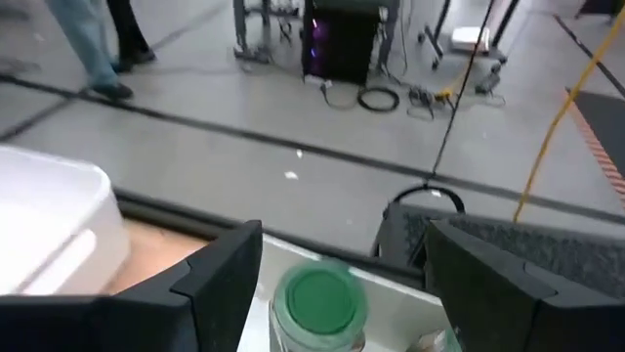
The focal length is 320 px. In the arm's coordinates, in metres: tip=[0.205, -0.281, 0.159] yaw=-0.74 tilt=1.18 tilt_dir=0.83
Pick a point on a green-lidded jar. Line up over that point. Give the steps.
Green-lidded jar: pixel (319, 299)
Spot straight below the gripper: (334, 304)
Offset right in the picture ≈ -0.007 m
Offset up in the picture ≈ 0.002 m
Picture right, in the arm's axes = (cos(yaw), sin(yaw)) = (cos(-0.74), sin(-0.74)) = (0.738, -0.674)
Picture up, in the arm's axes = (-sin(yaw), cos(yaw)) = (0.674, 0.738)
Move = offset right × picture right + offset up × picture up = -0.007 × (0.738, -0.674) + 0.002 × (0.674, 0.738) = (-0.004, 0.006) m
New position = tip + move = (0.205, -0.281) + (-0.004, 0.006) = (0.201, -0.275) m
Distance to move = √((-0.004)² + 0.006²) = 0.007 m
Lined up already (within 0.02 m)? 0.007 < 0.02, so yes
